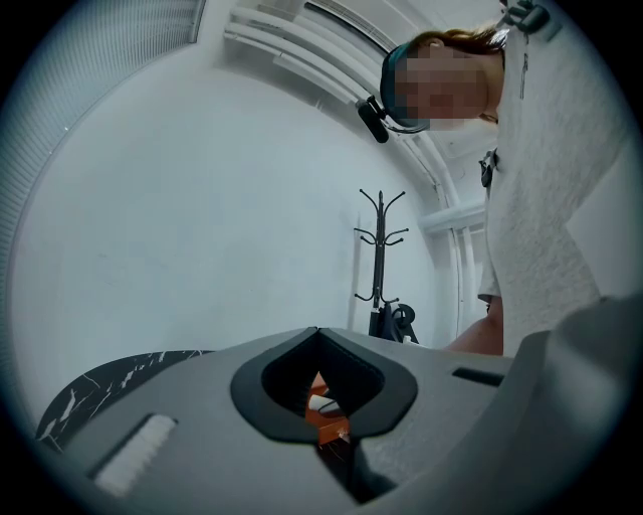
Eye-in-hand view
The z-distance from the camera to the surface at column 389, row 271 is 119 centimetres.
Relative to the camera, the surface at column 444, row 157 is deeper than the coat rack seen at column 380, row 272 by 82 centimetres.
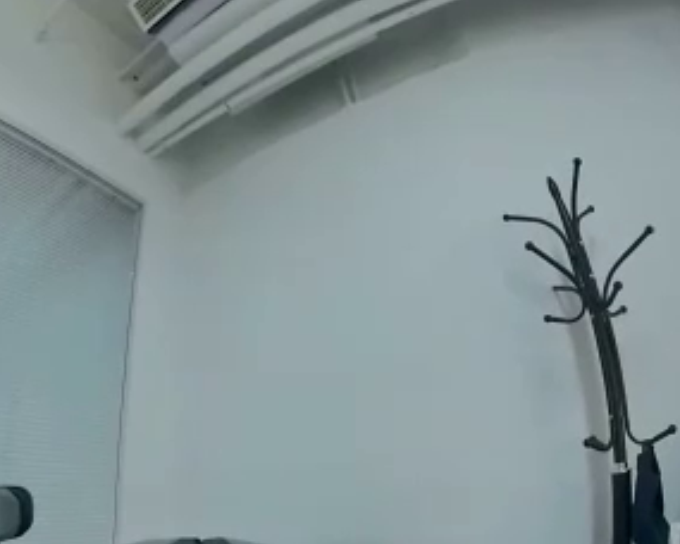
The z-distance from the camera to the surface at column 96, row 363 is 119 centimetres.
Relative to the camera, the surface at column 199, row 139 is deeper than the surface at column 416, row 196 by 85 centimetres.
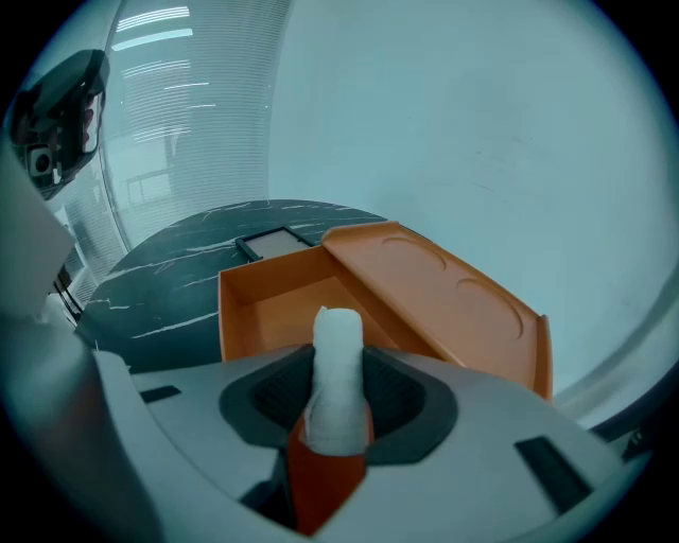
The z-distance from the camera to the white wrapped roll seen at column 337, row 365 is 9 centimetres.
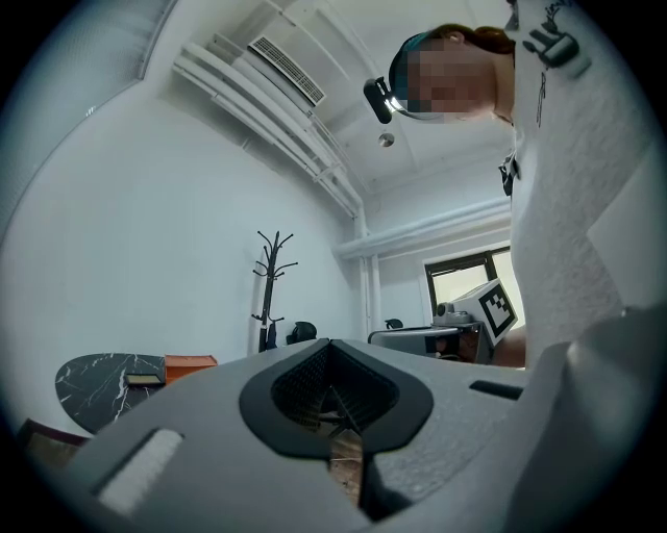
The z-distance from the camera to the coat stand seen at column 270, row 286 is 114 centimetres.
